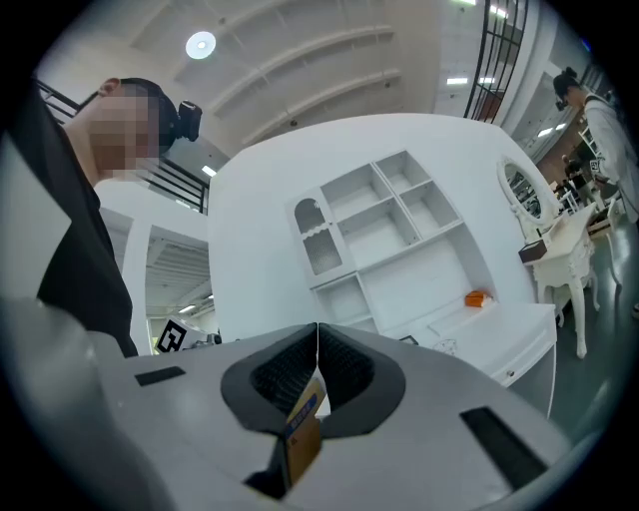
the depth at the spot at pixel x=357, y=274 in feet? 2.6 feet
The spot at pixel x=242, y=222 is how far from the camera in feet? 5.2 feet
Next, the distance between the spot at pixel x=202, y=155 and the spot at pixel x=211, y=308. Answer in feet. 14.3 feet
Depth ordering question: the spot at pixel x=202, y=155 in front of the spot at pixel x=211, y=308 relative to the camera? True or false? true
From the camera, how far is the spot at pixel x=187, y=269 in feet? 7.7 feet
